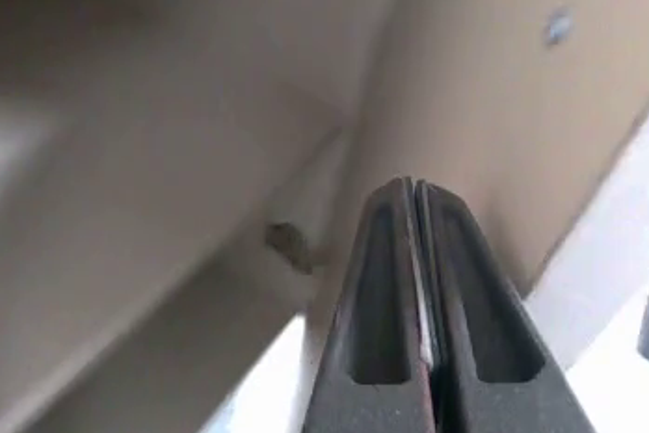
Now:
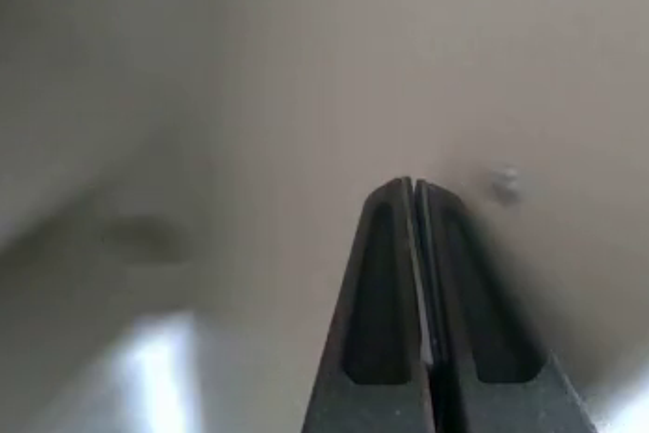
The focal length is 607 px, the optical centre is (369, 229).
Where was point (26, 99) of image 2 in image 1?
[200, 106]
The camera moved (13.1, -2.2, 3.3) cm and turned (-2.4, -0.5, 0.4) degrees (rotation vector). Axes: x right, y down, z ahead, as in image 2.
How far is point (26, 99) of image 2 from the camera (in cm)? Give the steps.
In image 1: (200, 106)
Lens distortion: small
With the camera's turn undone = (200, 106) rotated by (2.4, 0.5, -0.4) degrees = (203, 81)
Disparity in x = 203 - 26 = 177 px
Pixels from centre = 203 - 369 = -166 px
Depth = (focal length * move right - pixels from centre * move ahead) / disparity = (607 * 13.1 - (-166) * 3.3) / 177 = (7951.7 - (-547.8)) / 177 = 8499.5 / 177 = 48.0 cm
